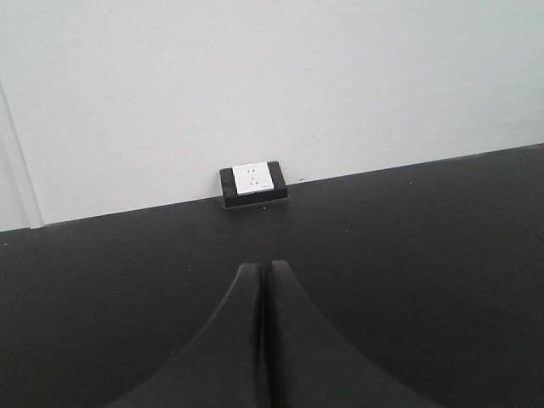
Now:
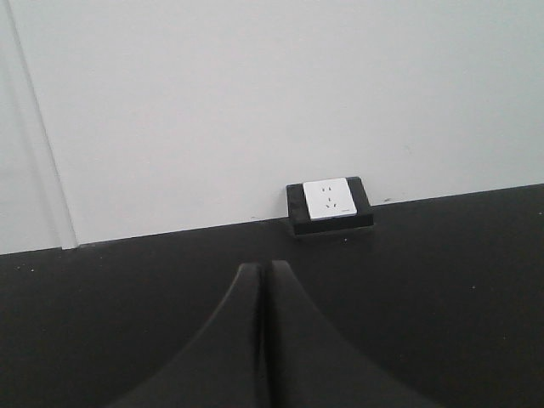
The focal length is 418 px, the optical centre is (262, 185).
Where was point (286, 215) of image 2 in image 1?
[220, 194]
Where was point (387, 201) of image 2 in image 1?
[301, 180]
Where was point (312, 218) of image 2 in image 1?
[239, 193]
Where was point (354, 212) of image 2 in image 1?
[272, 187]
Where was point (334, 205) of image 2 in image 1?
[256, 182]
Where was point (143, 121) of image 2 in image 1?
[97, 119]
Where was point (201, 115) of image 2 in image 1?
[146, 113]
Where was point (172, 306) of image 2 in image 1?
[126, 258]
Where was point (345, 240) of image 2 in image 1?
[264, 208]
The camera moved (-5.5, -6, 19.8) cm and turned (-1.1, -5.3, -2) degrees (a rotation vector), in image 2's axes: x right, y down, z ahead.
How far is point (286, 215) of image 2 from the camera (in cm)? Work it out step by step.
Same point in image 1: (220, 194)
Lens distortion: small
Without the rotation = (220, 194) rotated by (1.1, 5.3, 2) degrees = (259, 185)
Parallax in y = 185 - 215 = -30 px
Pixels from centre = 185 - 185 = 0 px
Depth = (focal length * move down - pixels from centre * move ahead) / parallax = (418 * (-6) - 0 * 19.8) / (-30) = (-2508 - 0) / (-30) = -2508 / (-30) = 83.6 cm
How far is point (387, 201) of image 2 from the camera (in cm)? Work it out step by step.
Same point in image 1: (301, 180)
Lens distortion: small
Without the rotation = (301, 180) rotated by (1.1, 5.3, 2) degrees = (341, 174)
Parallax in x = 341 - 387 = -46 px
Pixels from centre = 341 - 262 = 79 px
Depth = (focal length * move right - pixels from centre * move ahead) / parallax = (418 * (-5.5) - 79 * 19.8) / (-46) = (-2299 - 1564.2) / (-46) = -3863.2 / (-46) = 84.0 cm
